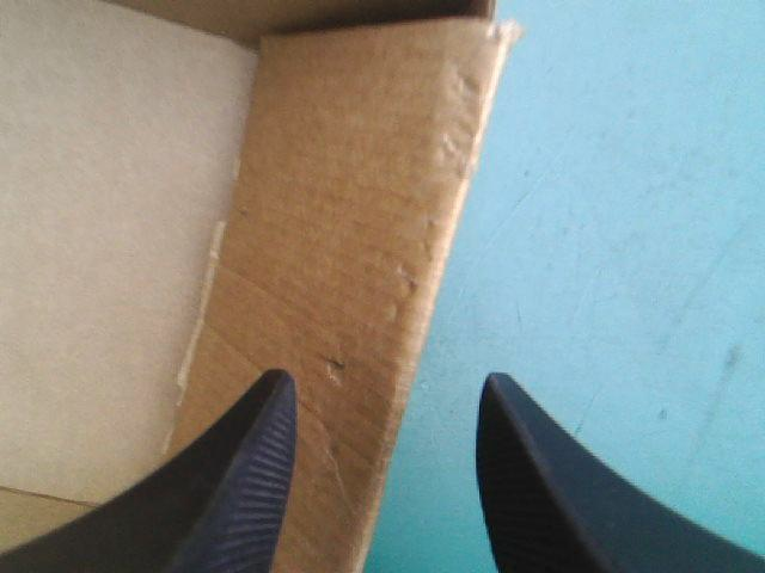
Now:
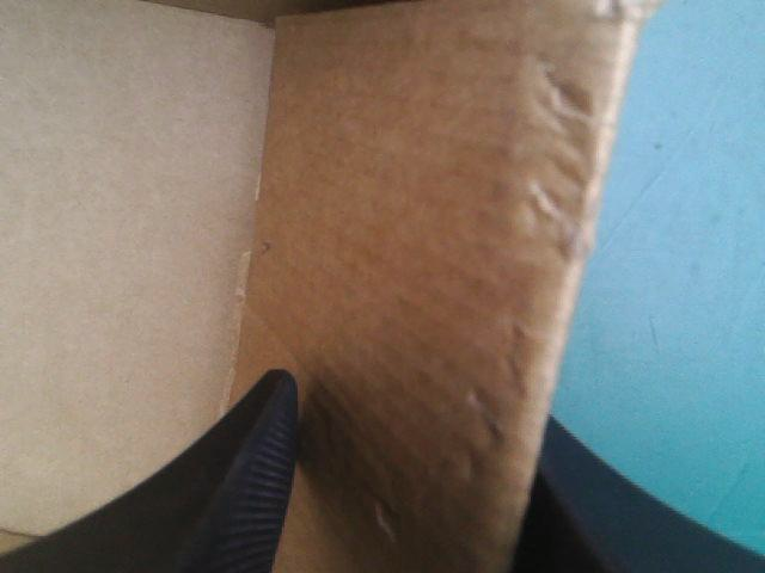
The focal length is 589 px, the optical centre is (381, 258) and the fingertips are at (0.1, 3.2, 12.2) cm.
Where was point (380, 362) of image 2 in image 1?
[337, 268]
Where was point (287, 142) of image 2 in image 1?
[268, 131]
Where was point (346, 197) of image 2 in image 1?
[317, 162]
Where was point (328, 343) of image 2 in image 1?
[295, 268]
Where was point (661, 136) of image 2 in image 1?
[529, 167]
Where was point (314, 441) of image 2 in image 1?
[280, 344]
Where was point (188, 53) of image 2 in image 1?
[172, 58]
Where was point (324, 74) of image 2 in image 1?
[304, 78]
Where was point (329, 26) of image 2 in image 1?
[309, 43]
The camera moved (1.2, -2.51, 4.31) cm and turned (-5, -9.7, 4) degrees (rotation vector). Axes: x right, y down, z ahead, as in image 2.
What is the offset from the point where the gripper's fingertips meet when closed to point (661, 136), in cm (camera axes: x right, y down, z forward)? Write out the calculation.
Same point in image 1: (529, 167)
Lens distortion: small
With the camera's turn undone = (529, 167) rotated by (5, 9.7, -4) degrees = (636, 92)
Parallax in y = 92 - 136 = -44 px
Pixels from centre = 92 - 258 = -166 px
Depth = (focal length * move down - pixels from centre * move ahead) / parallax = (589 * (-2.51) - (-166) * 4.31) / (-44) = (-1478.39 - (-715.46)) / (-44) = -762.93 / (-44) = 17.3 cm
Right of the camera = (x - centre x) * depth / focal length = (661 - 381) * 17.3 / 589 = 8.2 cm
Down from the camera = (y - centre y) * depth / focal length = (136 - 258) * 17.3 / 589 = -3.6 cm
Offset = (right, down, depth) - fingertips = (8.2, -3.6, 17.3) - (0.1, 3.2, 12.2) = (8.1, -6.8, 5.1) cm
Between the fingers? no
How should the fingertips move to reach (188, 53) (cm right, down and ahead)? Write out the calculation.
Same point in image 1: (172, 58)
Lens distortion: small
With the camera's turn undone = (172, 58) rotated by (5, 9.7, -4) degrees = (259, 21)
Parallax in x = 259 - 188 = 71 px
Pixels from centre = 259 - 381 = -122 px
Depth = (focal length * move right - pixels from centre * move ahead) / parallax = (589 * 1.2 - (-122) * 4.31) / 71 = (706.8 - (-525.82)) / 71 = 1232.62 / 71 = 17.4 cm
Right of the camera = (x - centre x) * depth / focal length = (188 - 381) * 17.4 / 589 = -5.7 cm
Down from the camera = (y - centre y) * depth / focal length = (53 - 258) * 17.4 / 589 = -6.1 cm
Offset = (right, down, depth) - fingertips = (-5.7, -6.1, 17.4) - (0.1, 3.2, 12.2) = (-5.8, -9.3, 5.2) cm
Between the fingers? no
